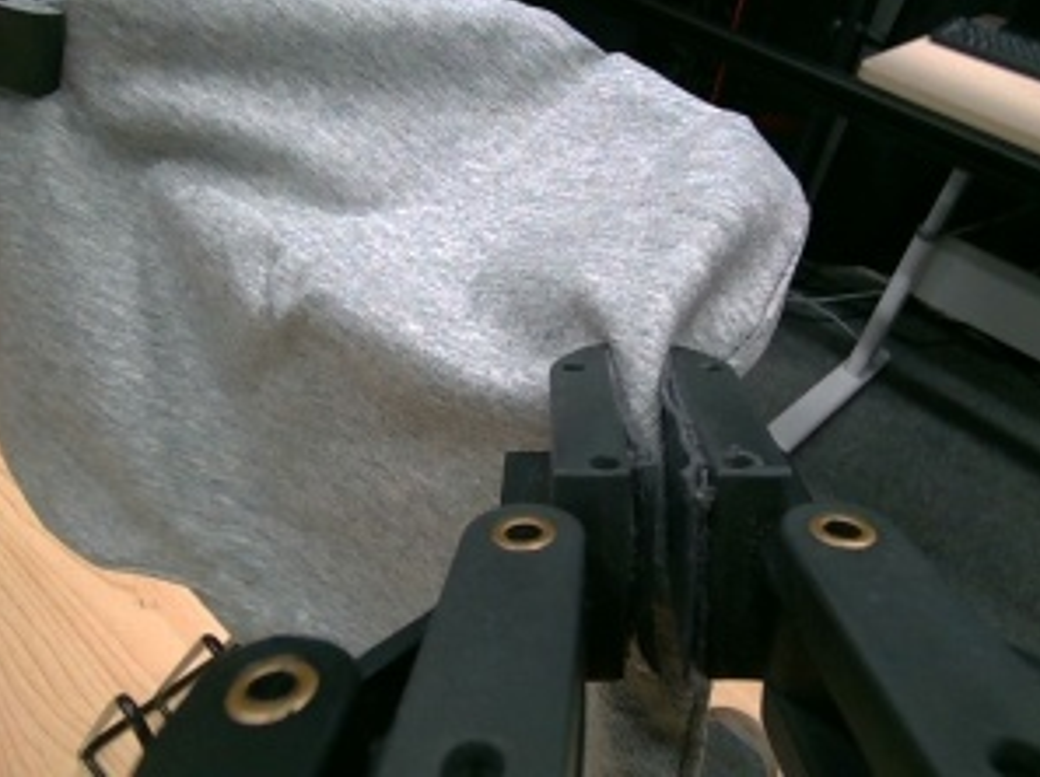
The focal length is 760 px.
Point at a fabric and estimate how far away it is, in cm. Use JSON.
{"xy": [344, 194], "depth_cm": 18.4}
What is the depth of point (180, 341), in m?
0.191
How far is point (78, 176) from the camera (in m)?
0.185
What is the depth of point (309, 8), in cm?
17.8
